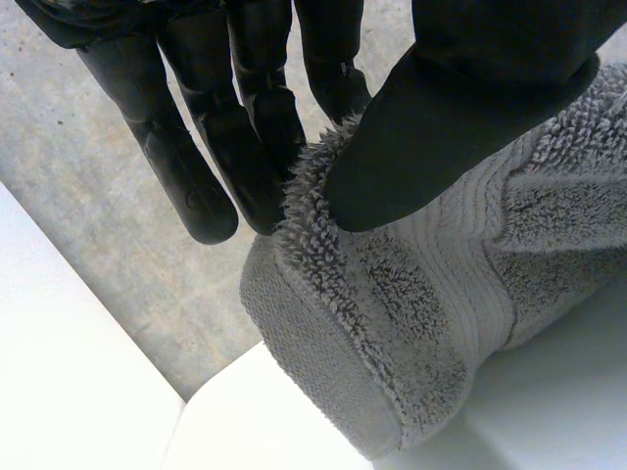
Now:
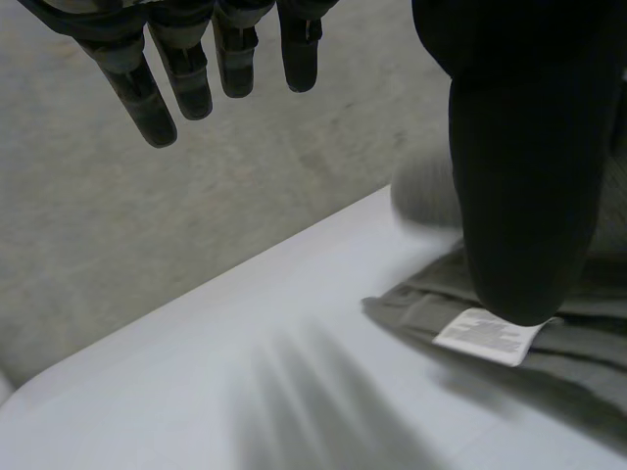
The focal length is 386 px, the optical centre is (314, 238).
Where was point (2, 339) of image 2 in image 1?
[169, 355]
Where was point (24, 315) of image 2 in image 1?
[183, 332]
